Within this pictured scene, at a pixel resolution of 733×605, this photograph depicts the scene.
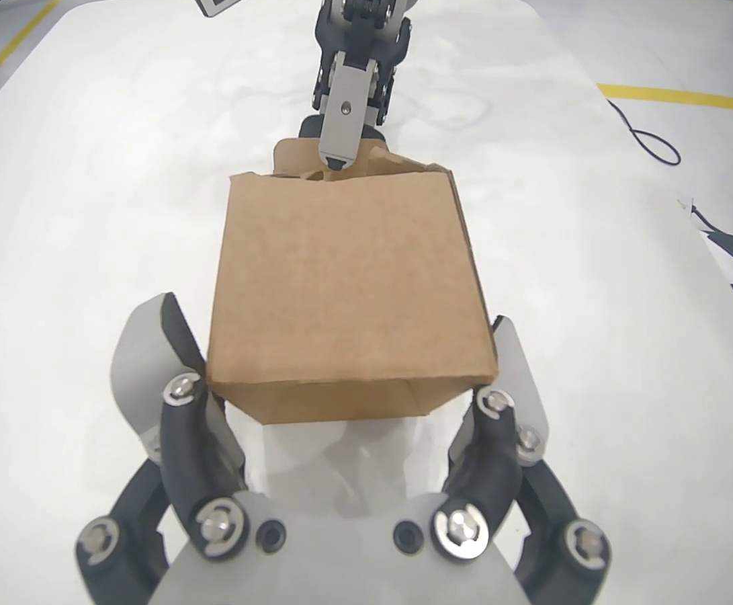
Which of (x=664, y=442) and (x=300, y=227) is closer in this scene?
(x=300, y=227)

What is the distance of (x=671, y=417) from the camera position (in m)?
0.168

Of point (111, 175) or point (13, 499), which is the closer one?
point (13, 499)

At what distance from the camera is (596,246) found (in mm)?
220

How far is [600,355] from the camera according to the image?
0.596 ft

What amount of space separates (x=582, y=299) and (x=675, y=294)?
0.222 feet

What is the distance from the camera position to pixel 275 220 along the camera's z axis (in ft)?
0.357

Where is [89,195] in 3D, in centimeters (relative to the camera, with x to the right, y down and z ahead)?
(-19.7, -7.6, 20.9)

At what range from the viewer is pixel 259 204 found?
0.112 meters

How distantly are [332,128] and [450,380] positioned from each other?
0.152 metres

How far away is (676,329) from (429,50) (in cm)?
32.8

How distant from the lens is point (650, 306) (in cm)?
20.0

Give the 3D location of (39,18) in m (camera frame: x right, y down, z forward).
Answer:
(-2.025, -1.783, 1.653)

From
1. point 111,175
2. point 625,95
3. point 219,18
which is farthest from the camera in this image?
point 625,95

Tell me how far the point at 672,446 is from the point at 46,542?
0.301m

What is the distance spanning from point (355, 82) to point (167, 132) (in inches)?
6.80

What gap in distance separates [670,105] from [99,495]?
2095 millimetres

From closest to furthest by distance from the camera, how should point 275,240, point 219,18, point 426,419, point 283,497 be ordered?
point 275,240 < point 283,497 < point 426,419 < point 219,18

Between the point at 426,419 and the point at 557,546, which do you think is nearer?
the point at 557,546

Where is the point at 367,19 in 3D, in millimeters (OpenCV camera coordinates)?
(1, -139, 155)

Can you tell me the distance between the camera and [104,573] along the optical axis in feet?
0.181

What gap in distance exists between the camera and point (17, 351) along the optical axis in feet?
0.505

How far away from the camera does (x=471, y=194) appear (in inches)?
9.21
